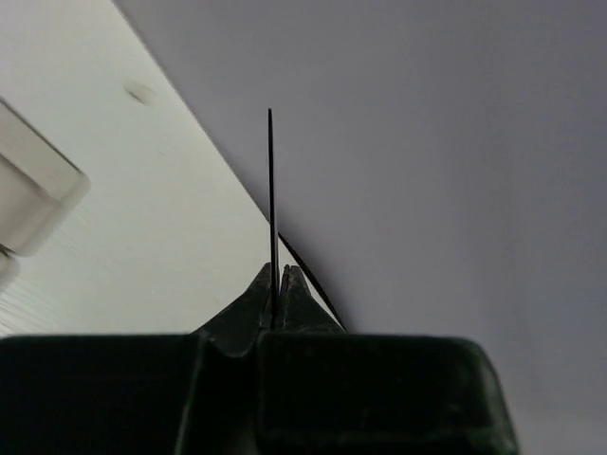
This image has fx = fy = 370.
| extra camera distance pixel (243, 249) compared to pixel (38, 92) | 219 millimeters |
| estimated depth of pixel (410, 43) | 353 millimeters |
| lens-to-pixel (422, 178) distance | 467 millimeters |
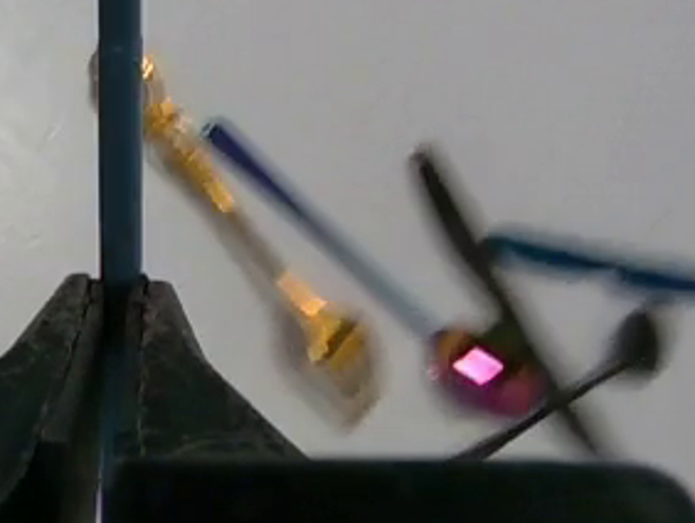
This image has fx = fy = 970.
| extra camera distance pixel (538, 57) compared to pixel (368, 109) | 71 millimeters |
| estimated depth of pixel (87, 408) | 112 millimeters |
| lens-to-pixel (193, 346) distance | 112 millimeters |
